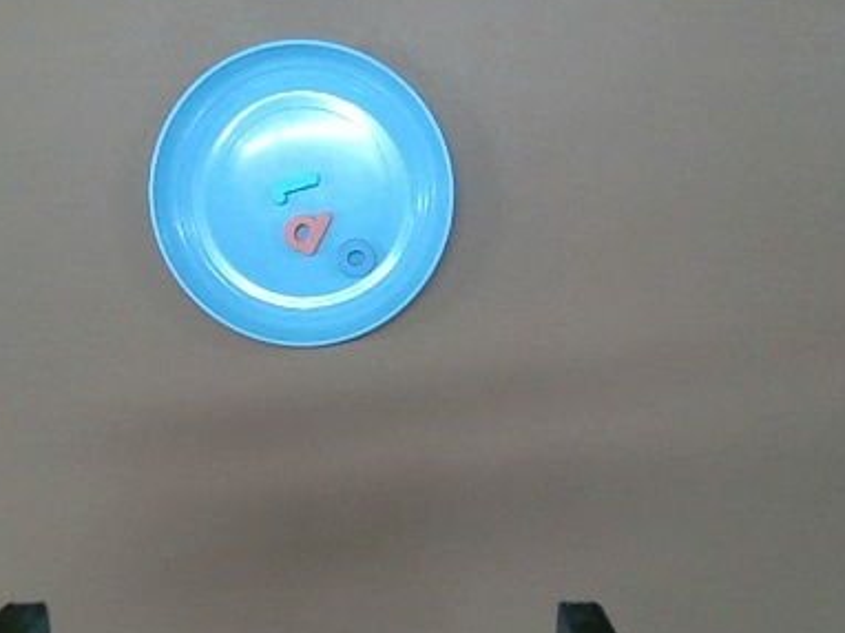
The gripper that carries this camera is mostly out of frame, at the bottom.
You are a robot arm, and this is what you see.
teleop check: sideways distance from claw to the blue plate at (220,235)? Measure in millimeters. left by 85
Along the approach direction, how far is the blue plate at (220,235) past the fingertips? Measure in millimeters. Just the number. 421
